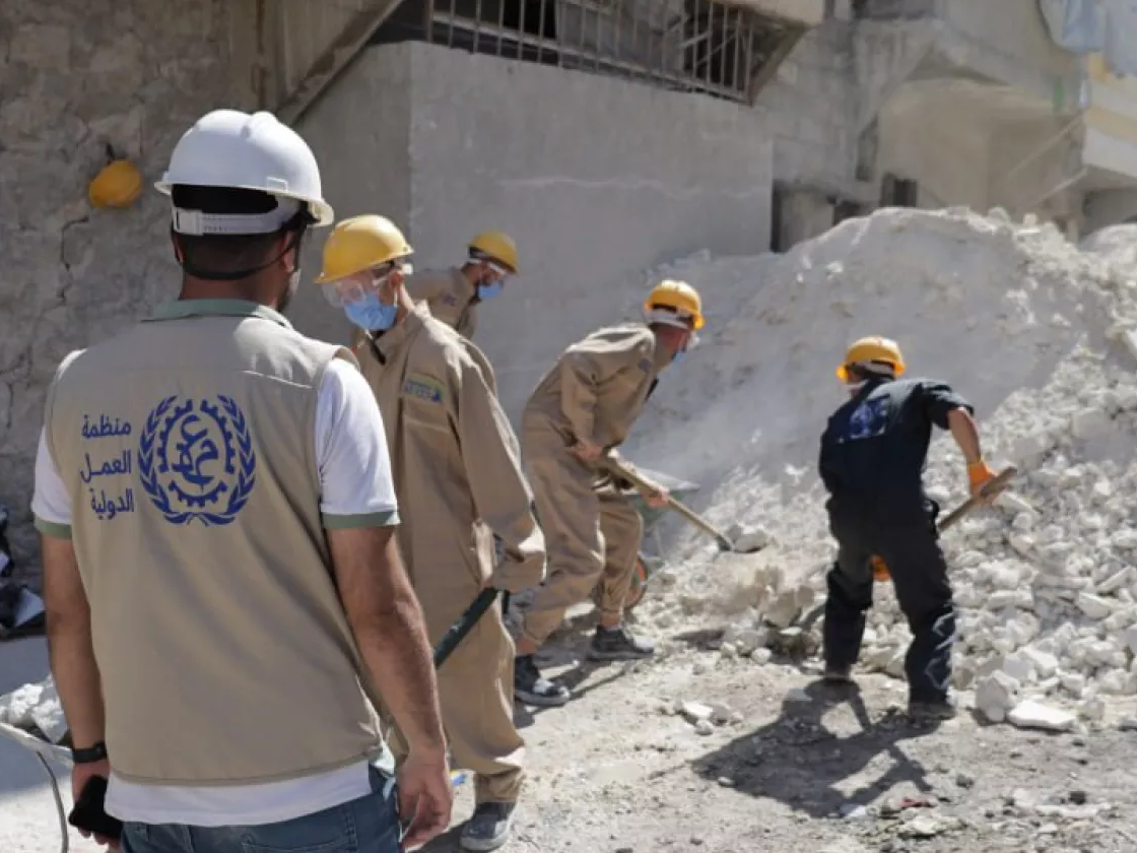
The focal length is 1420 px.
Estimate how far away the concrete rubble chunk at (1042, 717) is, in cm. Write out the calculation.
Endpoints: (1007, 713), (1078, 722)
Physical size ≈ 25.7 cm
Apparent size = √((1078 − 1007)² + (722 − 713)²) = 72 px
Depth = focal length × physical size ÷ apparent size = 1420 × 25.7 ÷ 72 = 506.9 cm
